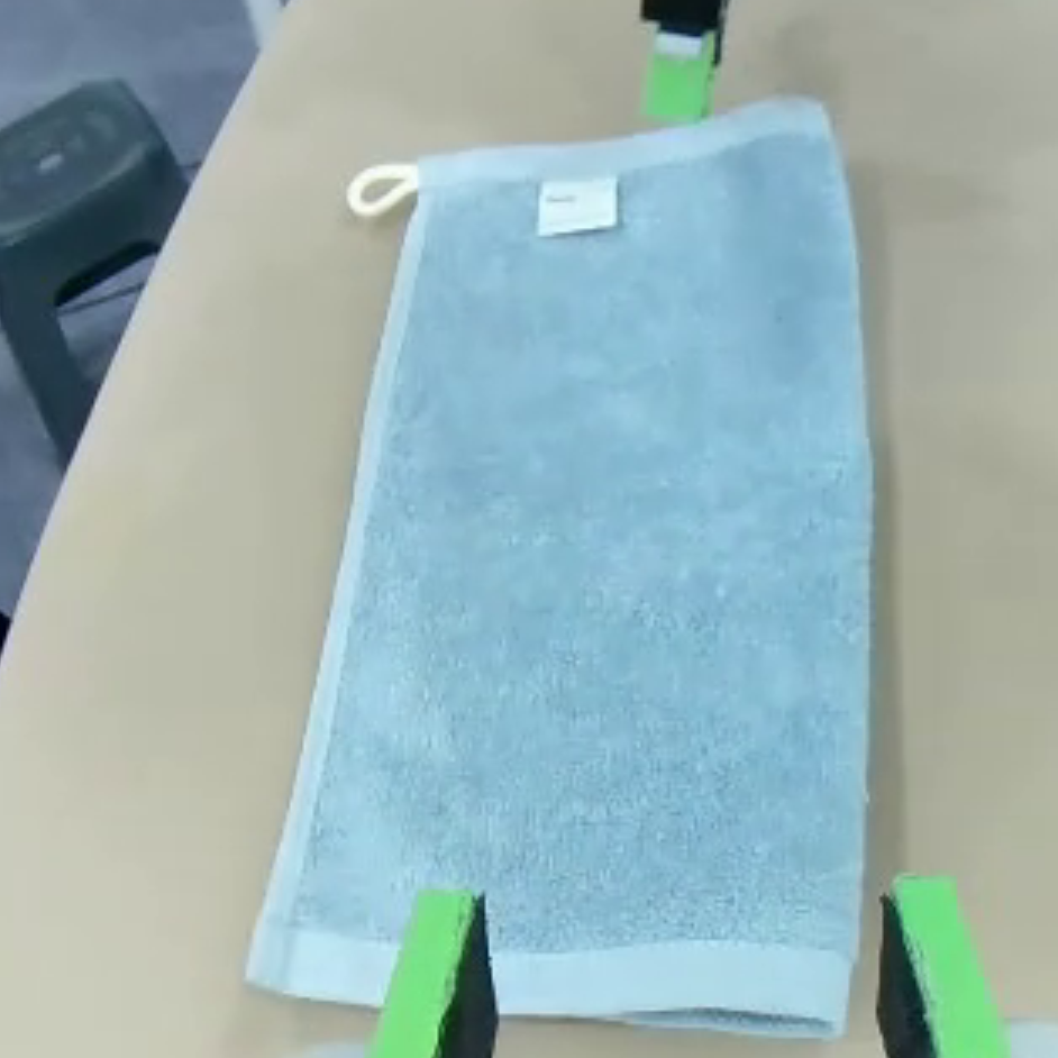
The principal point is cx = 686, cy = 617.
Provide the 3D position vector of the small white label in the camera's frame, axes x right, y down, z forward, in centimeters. (-4.3, -17.1, 47.9)
